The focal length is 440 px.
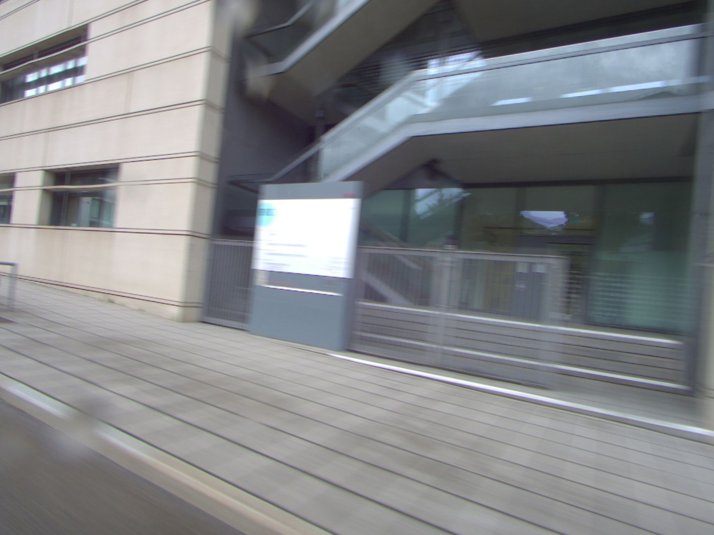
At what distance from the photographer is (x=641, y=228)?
11654 mm

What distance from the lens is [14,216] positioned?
1444 centimetres

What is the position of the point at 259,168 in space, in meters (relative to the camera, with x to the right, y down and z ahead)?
(-3.33, -3.22, 14.85)

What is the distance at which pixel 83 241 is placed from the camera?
12.3m

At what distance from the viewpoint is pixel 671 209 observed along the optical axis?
11.4 metres

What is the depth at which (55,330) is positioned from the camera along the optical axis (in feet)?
23.2

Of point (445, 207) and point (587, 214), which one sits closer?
point (587, 214)

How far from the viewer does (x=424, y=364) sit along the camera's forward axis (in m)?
7.89

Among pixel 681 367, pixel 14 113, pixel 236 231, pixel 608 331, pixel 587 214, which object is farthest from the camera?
pixel 14 113

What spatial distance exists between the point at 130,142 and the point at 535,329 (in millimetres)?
11000

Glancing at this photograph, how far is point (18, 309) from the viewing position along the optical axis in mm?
8635

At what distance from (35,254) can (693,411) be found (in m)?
16.8

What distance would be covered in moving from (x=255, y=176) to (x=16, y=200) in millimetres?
8061

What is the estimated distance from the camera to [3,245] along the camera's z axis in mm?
14692

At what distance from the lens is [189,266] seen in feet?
33.5

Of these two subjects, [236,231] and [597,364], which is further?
[236,231]

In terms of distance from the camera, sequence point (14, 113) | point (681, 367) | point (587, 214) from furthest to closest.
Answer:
point (14, 113) → point (587, 214) → point (681, 367)

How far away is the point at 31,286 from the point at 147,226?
5.22m

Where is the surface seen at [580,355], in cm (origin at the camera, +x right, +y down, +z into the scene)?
(438, 167, 878)

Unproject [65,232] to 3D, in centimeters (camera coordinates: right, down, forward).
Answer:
(-863, -98, 1276)

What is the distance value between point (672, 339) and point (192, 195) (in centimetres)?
1061

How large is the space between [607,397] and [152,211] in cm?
1029

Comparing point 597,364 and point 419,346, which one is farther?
point 419,346
